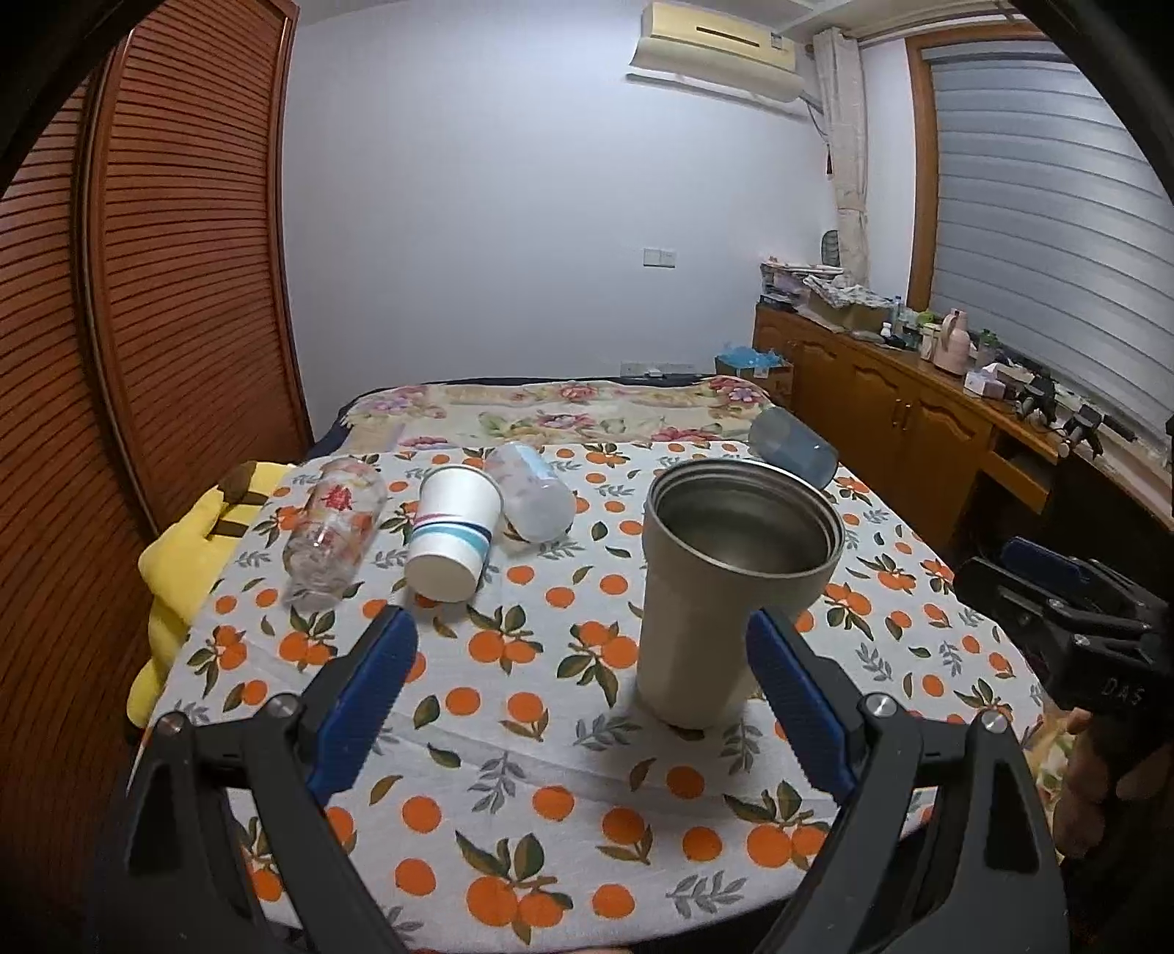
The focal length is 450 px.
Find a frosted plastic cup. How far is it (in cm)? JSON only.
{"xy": [533, 492], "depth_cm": 34.9}
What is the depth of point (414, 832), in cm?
16.2
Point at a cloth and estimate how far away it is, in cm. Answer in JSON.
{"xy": [558, 734], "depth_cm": 22.3}
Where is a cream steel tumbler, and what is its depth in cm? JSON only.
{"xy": [723, 580], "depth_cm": 15.4}
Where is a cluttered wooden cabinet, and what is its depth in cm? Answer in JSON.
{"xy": [918, 412], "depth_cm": 123.8}
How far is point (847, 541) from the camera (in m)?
0.384
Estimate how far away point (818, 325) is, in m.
1.727
